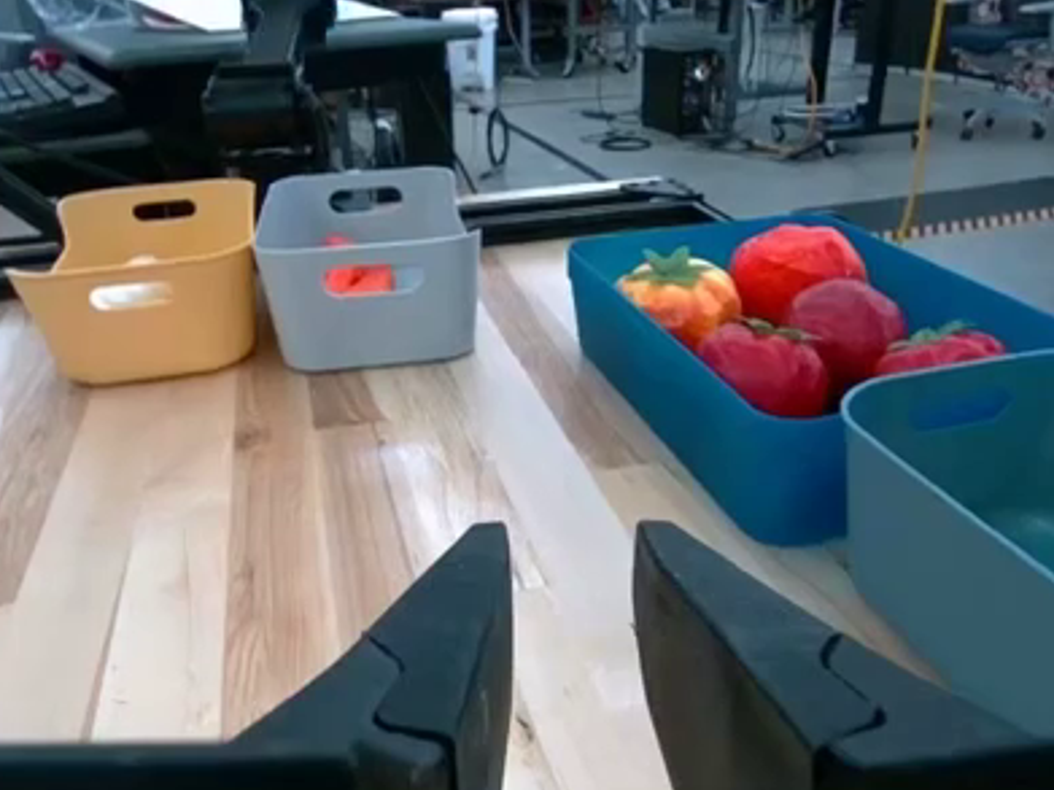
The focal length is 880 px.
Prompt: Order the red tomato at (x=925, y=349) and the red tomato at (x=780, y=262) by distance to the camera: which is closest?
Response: The red tomato at (x=925, y=349)

